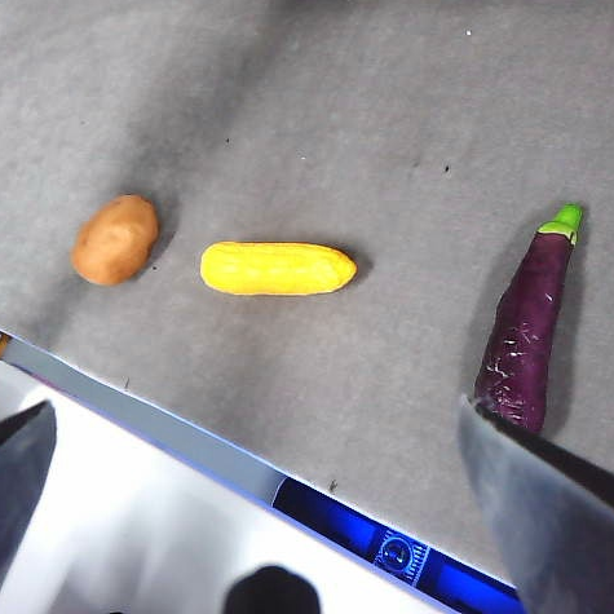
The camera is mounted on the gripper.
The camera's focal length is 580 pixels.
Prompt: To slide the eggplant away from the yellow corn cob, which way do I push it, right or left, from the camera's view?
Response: right

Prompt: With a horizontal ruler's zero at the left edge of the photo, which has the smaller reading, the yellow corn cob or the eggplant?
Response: the yellow corn cob

